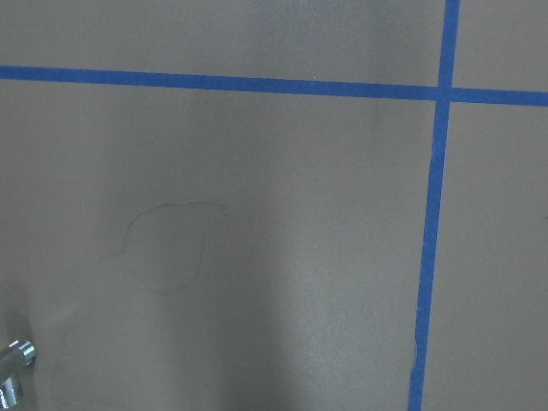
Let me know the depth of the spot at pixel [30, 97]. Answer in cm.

33.8 centimeters

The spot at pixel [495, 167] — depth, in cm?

32.2 centimeters

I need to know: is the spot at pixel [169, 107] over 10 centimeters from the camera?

Yes

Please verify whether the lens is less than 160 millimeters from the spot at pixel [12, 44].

No

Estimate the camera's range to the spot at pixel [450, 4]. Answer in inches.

12.4 inches

